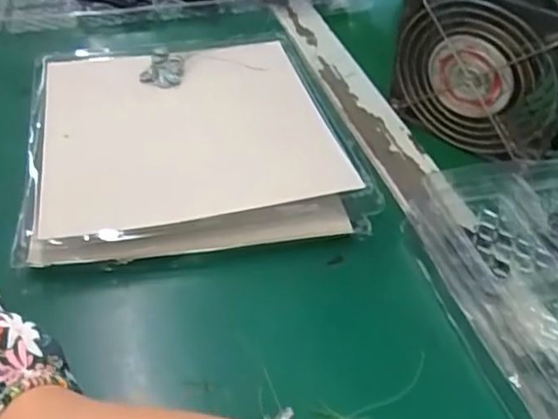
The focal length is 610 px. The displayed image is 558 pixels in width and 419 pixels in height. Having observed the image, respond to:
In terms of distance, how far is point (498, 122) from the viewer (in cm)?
43.5

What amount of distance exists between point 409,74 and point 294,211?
0.560ft

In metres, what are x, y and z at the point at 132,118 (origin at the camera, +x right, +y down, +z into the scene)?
(-0.107, -0.067, 0.434)

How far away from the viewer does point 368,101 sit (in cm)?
48.4

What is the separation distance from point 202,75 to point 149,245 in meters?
0.174

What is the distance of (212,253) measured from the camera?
1.179 ft

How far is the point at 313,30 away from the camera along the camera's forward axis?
581 mm

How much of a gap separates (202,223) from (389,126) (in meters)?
0.189

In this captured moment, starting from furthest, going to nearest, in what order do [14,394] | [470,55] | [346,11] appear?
1. [346,11]
2. [470,55]
3. [14,394]

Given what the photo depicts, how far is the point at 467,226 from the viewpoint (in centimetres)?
36.9

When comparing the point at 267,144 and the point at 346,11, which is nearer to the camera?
the point at 267,144

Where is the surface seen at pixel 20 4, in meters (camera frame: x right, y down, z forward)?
(-0.259, -0.205, 0.570)

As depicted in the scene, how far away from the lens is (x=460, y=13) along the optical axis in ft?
1.333

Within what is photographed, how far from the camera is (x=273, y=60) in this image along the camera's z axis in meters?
0.476

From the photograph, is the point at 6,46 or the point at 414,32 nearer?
the point at 414,32

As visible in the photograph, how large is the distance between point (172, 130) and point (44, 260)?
14.8cm

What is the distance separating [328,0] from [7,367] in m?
0.511

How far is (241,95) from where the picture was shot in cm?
45.0

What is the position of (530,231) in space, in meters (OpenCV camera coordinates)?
(0.142, 0.011, 0.365)

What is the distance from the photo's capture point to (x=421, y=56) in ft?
1.449

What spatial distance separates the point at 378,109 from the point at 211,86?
0.131 metres

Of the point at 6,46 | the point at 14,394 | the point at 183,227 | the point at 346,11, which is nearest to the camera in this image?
the point at 14,394

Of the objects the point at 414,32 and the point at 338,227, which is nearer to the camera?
the point at 338,227
